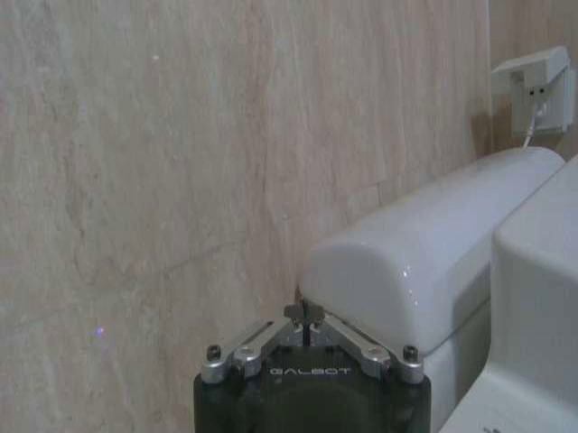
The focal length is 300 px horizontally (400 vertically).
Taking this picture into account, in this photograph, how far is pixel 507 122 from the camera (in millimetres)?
694

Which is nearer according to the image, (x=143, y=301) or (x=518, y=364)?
(x=518, y=364)

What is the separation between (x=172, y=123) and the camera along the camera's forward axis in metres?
0.278

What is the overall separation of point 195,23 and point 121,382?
264 mm

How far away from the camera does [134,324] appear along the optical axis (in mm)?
268

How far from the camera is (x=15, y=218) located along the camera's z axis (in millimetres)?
217

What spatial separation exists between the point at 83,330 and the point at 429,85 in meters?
0.589

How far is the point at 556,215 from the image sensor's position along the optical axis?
20.2cm

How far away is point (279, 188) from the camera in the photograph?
354 millimetres

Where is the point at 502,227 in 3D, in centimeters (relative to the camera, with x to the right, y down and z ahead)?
(14.3, 0.3, 19.6)

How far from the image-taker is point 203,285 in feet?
0.996

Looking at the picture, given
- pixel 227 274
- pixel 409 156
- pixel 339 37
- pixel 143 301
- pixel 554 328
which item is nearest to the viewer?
pixel 554 328

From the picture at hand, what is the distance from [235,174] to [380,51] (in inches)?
11.39

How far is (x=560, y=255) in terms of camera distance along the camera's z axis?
169mm

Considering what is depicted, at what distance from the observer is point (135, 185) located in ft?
0.862

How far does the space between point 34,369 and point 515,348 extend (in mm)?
350

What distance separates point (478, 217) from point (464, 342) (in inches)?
4.11

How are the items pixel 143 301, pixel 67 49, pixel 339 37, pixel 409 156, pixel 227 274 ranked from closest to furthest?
pixel 67 49, pixel 143 301, pixel 227 274, pixel 339 37, pixel 409 156

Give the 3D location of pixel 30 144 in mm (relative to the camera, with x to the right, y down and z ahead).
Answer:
(-198, -44, 219)

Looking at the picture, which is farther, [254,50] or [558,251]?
[254,50]

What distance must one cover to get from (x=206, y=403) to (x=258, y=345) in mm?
29

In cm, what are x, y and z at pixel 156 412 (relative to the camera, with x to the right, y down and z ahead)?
(-13.1, 13.9, 28.2)
